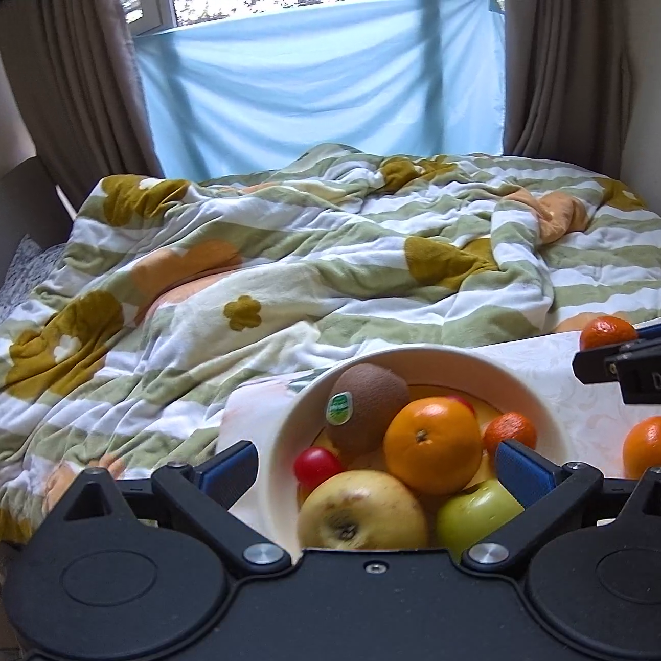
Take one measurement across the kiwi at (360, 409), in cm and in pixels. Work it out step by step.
Physical span ≈ 6.1 cm
Edges: (336, 450), (386, 368)
Span in pixels = √((386 − 336)² + (450 − 368)²) = 96 px
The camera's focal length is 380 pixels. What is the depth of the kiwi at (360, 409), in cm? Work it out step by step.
Distance = focal length × physical span / span in pixels = 380 × 6.1 / 96 = 24.1 cm
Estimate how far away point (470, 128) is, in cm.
120.4
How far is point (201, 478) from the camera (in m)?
0.103
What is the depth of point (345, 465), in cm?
23.4
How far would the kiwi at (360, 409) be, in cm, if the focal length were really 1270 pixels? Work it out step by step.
Distance = focal length × physical span / span in pixels = 1270 × 6.1 / 96 = 80.7 cm
